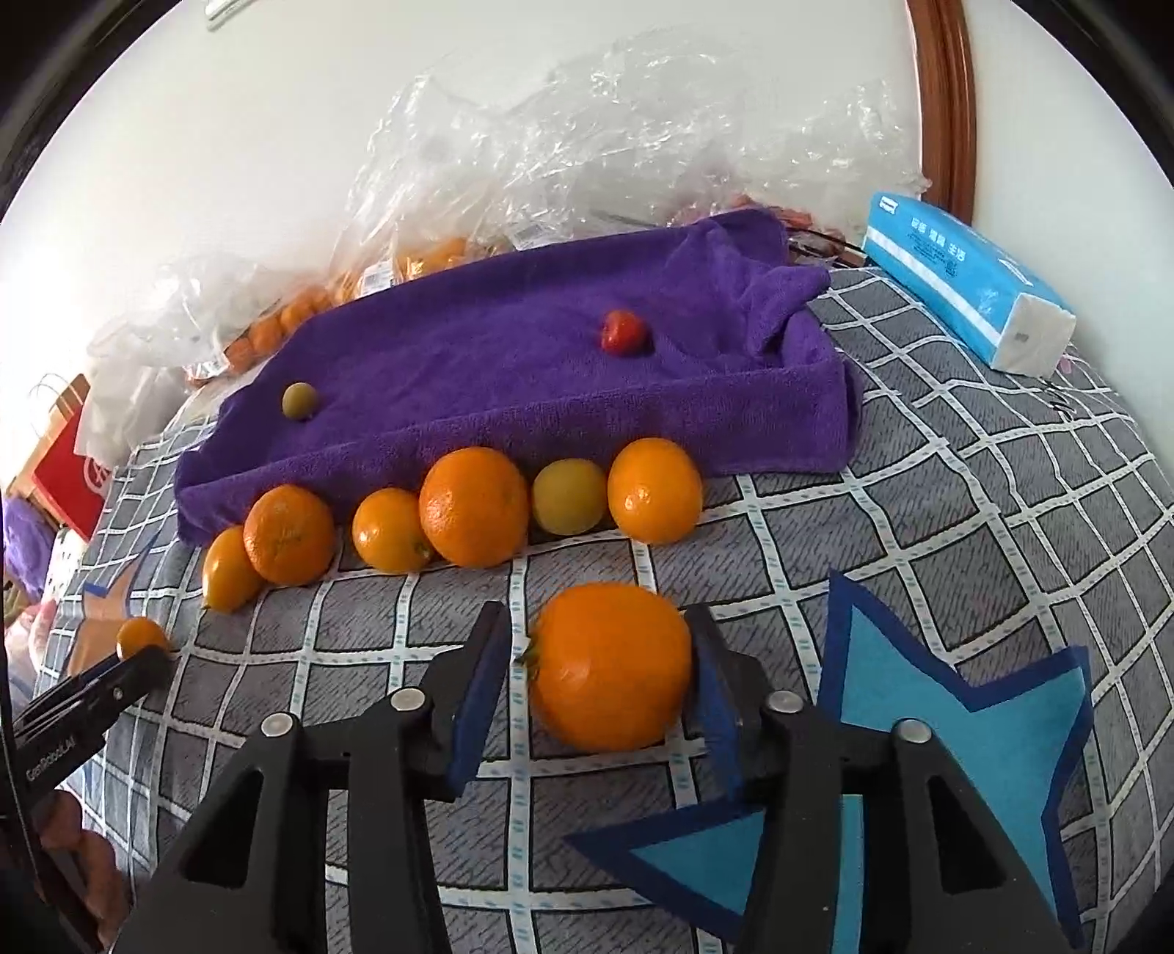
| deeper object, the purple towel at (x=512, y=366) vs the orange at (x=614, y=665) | purple towel |
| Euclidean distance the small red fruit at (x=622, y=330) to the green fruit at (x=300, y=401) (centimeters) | 20.1 |
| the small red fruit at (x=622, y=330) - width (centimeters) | 2.5 |
